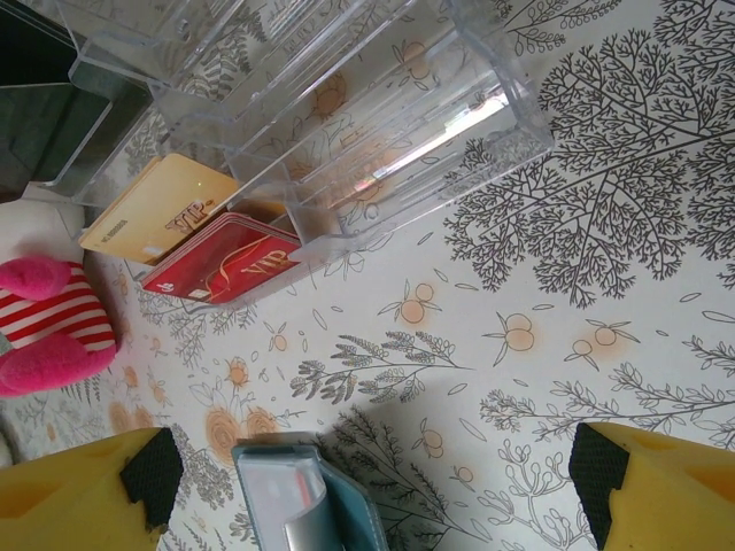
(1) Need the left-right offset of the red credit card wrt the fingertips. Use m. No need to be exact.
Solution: Left by 0.06 metres.
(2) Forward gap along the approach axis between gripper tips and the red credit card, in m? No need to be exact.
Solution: 0.11 metres.
